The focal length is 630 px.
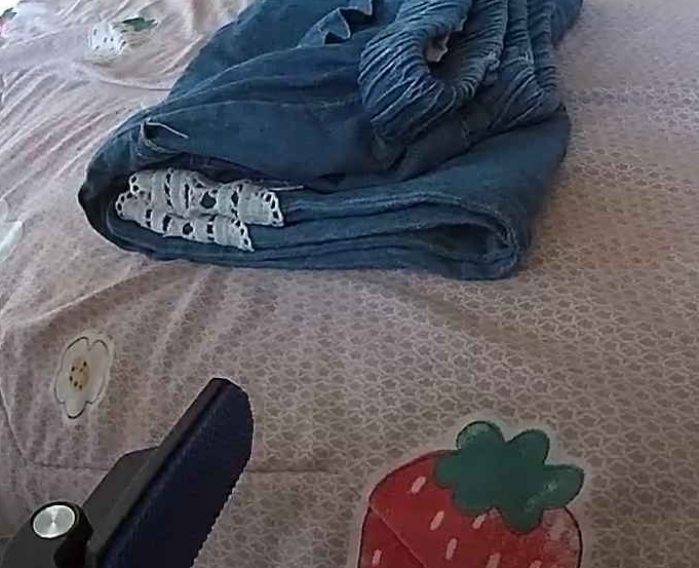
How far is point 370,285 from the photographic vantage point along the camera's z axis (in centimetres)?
20.2

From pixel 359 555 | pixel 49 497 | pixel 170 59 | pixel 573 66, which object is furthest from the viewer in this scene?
pixel 170 59

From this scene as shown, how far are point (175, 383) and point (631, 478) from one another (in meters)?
0.142

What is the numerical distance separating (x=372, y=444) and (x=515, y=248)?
0.071m

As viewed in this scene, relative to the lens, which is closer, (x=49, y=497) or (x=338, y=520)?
(x=338, y=520)

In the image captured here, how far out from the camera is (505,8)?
0.223 meters

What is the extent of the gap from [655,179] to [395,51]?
0.328 feet

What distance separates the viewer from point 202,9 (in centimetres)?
46.3

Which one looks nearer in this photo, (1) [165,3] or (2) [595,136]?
(2) [595,136]

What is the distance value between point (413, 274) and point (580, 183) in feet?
0.225

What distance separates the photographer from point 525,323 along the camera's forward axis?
17.5cm

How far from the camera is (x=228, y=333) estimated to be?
20.9 cm

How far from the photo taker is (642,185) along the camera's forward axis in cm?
19.8

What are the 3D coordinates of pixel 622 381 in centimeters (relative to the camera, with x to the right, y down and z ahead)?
(7.0, 2.7, 15.2)

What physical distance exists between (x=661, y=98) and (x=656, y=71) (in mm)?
27

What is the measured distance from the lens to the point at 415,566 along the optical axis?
148 millimetres

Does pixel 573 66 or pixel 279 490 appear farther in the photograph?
pixel 573 66

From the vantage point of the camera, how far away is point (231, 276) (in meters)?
0.226

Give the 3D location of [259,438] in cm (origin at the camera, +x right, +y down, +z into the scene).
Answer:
(-2.8, 4.5, 18.1)

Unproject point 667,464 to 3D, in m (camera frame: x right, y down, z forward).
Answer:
(0.074, 0.046, 0.134)

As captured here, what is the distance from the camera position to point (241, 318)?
21.1cm

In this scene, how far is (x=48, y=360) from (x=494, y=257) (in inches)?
7.00

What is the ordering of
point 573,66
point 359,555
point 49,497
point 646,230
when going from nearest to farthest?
point 359,555 < point 646,230 < point 49,497 < point 573,66
